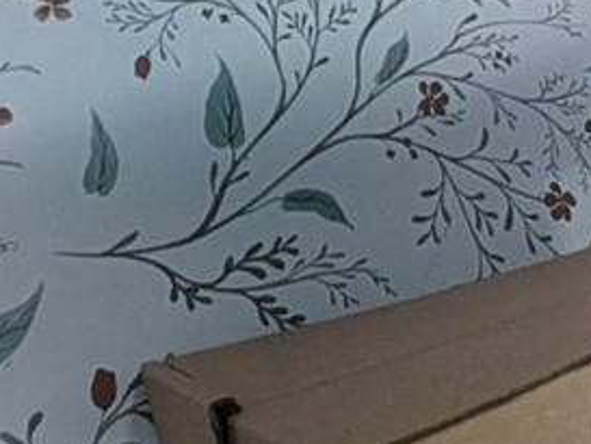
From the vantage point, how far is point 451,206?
0.272 m

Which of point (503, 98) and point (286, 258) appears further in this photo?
point (503, 98)

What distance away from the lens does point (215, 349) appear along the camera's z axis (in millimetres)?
213

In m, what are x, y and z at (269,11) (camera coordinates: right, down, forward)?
(-0.009, -0.075, 0.255)

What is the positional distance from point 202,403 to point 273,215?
10.5 cm

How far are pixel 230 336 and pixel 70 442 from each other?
2.29 inches

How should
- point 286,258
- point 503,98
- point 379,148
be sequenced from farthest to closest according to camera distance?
point 503,98 → point 379,148 → point 286,258

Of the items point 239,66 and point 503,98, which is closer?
point 239,66

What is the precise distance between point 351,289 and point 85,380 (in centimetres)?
9.3

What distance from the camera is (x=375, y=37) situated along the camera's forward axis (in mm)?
275

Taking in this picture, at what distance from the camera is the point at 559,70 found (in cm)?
32.2

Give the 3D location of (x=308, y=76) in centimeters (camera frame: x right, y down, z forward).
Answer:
(0.5, -5.1, 25.7)

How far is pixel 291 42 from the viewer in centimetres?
25.6

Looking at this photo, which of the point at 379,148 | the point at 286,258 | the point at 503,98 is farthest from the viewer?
the point at 503,98

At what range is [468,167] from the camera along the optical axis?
0.921 feet

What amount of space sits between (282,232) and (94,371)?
0.247 ft

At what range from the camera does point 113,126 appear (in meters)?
0.220

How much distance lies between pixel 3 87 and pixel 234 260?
0.088m

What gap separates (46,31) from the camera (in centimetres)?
21.6

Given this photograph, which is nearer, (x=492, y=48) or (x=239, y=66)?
(x=239, y=66)

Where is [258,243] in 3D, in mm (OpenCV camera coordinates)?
(-12, 7, 233)

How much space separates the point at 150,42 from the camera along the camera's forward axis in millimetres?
232

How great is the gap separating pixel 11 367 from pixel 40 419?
0.053 feet
